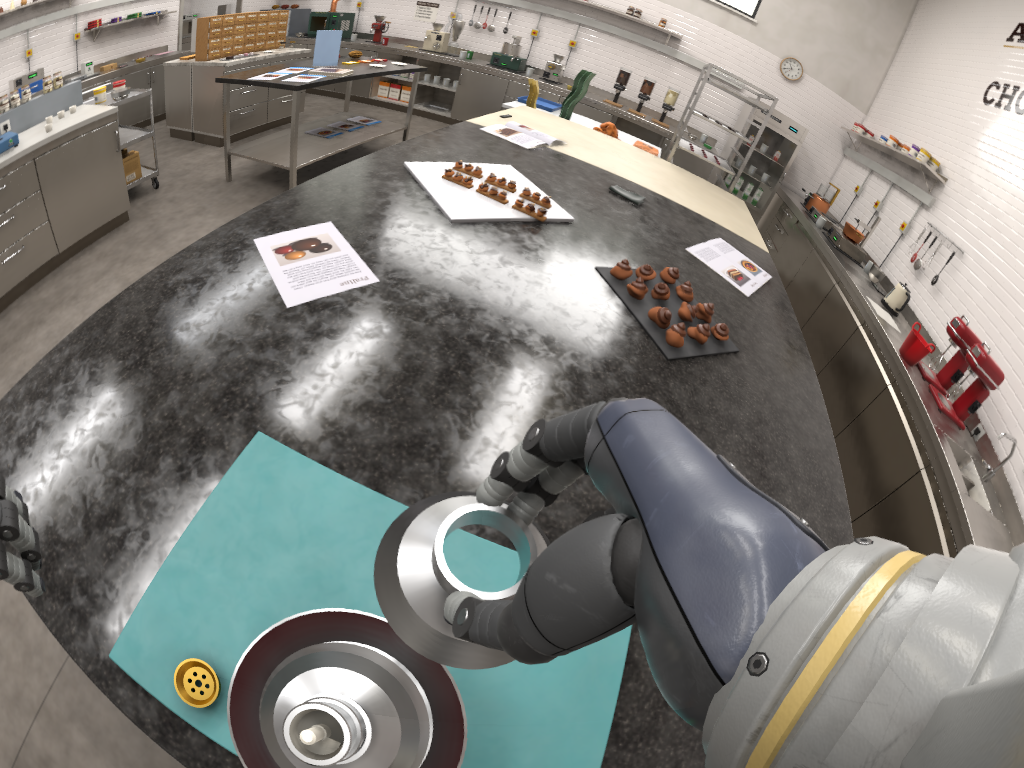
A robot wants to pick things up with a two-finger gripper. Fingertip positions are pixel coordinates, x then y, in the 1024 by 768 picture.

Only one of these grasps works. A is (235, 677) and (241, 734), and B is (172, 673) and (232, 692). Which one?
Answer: B

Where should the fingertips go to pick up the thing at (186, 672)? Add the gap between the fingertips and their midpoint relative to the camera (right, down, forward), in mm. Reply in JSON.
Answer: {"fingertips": [[201, 715], [202, 652]], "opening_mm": 78, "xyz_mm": [-348, 337, 314]}

